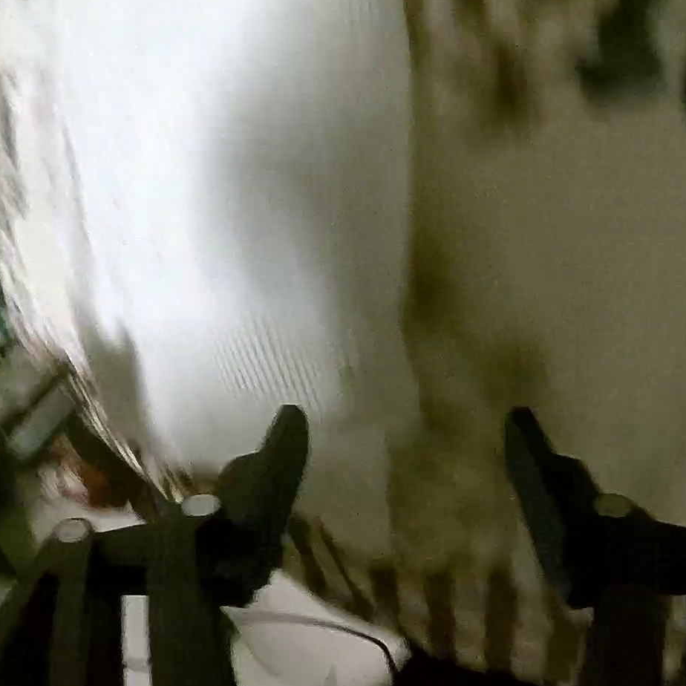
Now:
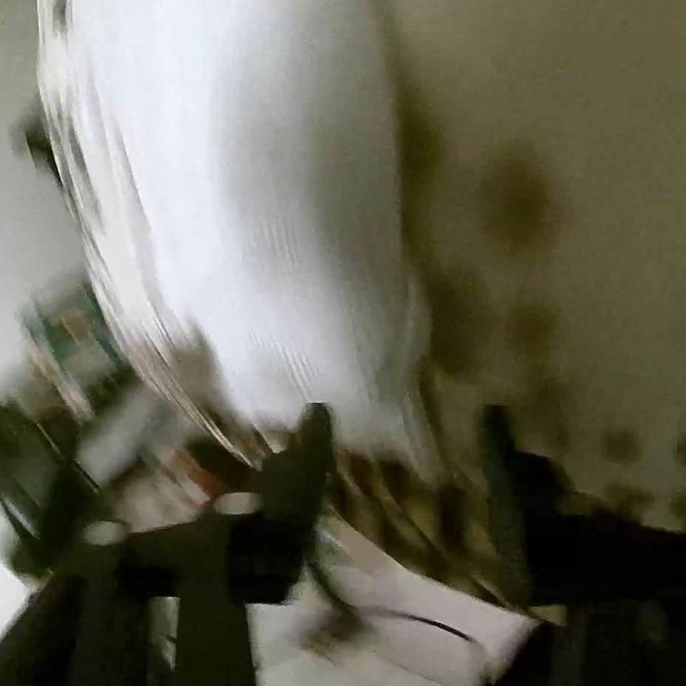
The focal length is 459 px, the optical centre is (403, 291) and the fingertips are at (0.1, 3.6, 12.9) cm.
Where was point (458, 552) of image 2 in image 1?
[388, 603]
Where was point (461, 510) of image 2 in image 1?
[396, 574]
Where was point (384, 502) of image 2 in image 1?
[316, 554]
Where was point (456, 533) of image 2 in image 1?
[391, 588]
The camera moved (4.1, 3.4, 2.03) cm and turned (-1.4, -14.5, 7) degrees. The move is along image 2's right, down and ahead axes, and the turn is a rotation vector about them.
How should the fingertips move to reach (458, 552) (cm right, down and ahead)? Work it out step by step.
Same point in image 1: (388, 603)
Lens distortion: large, but it mostly cancels out here
Corrected for the turn = (388, 603) rotated by (1.4, 14.5, -7) degrees = (544, 590)
Disparity in x = 544 − 458 = 86 px
Pixels from centre = 544 − 403 = 141 px
Depth = (focal length × move right − pixels from centre × move ahead) / disparity = (459 × 4.1 − 141 × 2.03) / 86 = (1881.9 − 286.23) / 86 = 1595.67 / 86 = 18.6 cm
Right of the camera ≈ 2.5 cm
Down from the camera ≈ 12.1 cm
Offset = (right, down, depth) − fingertips = (2.5, 12.1, 18.6) − (0.1, 3.6, 12.9) = (2.4, 8.5, 5.7) cm
Would the fingertips close on that exact spot? no
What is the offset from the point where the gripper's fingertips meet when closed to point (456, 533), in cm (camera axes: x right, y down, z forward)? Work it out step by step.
Same point in image 1: (391, 588)
Lens distortion: large, but it mostly cancels out here
Corrected for the turn = (391, 588) rotated by (1.4, 14.5, -7) degrees = (545, 575)
Disparity in x = 545 − 456 = 89 px
Pixels from centre = 545 − 403 = 142 px
Depth = (focal length × move right − pixels from centre × move ahead) / disparity = (459 × 4.1 − 142 × 2.03) / 89 = (1881.9 − 288.26) / 89 = 1593.64 / 89 = 17.9 cm
Right of the camera ≈ 2.3 cm
Down from the camera ≈ 10.5 cm
Offset = (right, down, depth) − fingertips = (2.3, 10.5, 17.9) − (0.1, 3.6, 12.9) = (2.2, 6.9, 5.0) cm
Would the fingertips close on that exact spot? no
